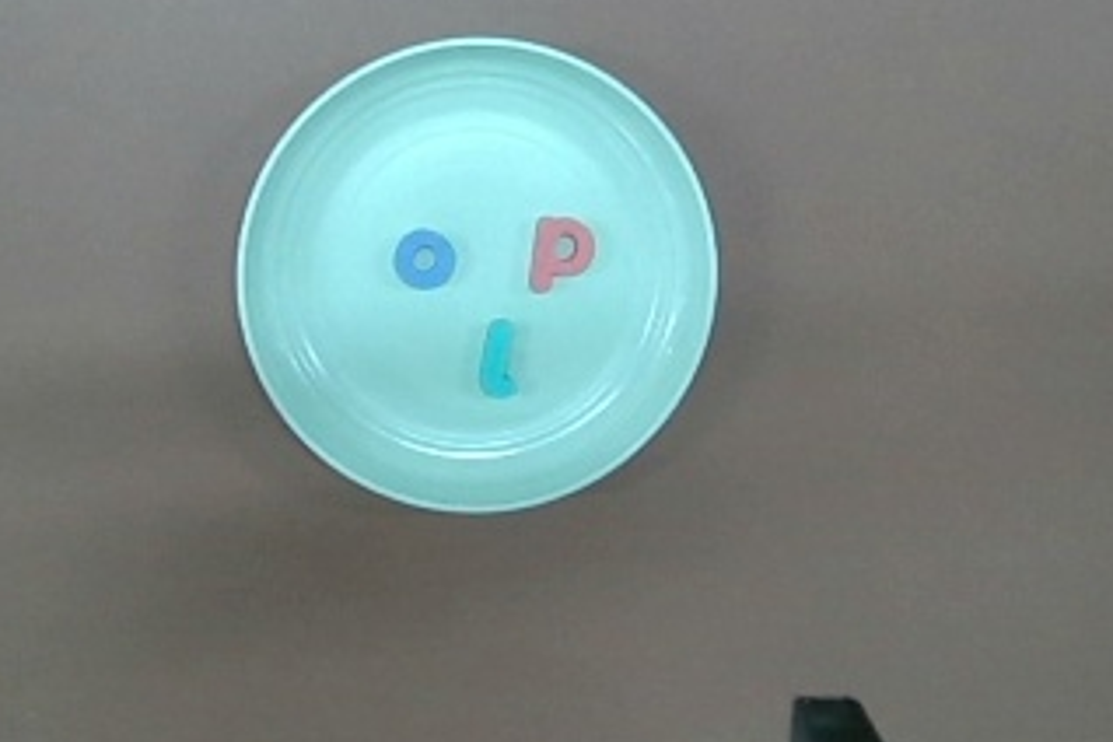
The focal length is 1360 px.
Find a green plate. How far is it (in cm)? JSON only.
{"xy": [481, 243], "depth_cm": 57.8}
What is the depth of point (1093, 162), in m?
0.601
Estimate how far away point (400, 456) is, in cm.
57.3
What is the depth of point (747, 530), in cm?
60.7
